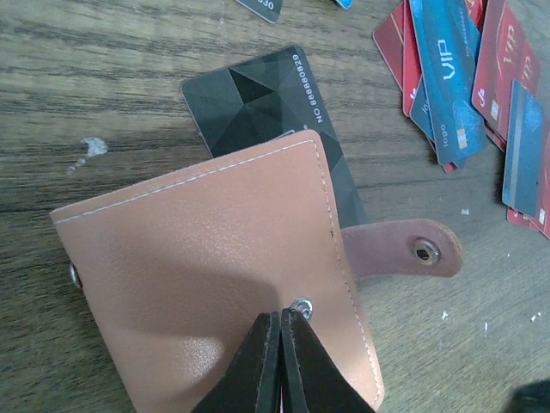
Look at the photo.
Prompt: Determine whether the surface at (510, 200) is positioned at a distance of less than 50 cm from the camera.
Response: yep

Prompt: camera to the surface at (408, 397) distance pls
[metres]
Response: 0.163 m

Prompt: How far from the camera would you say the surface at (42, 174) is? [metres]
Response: 0.084 m

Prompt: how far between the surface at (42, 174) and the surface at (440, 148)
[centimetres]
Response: 17.3 cm

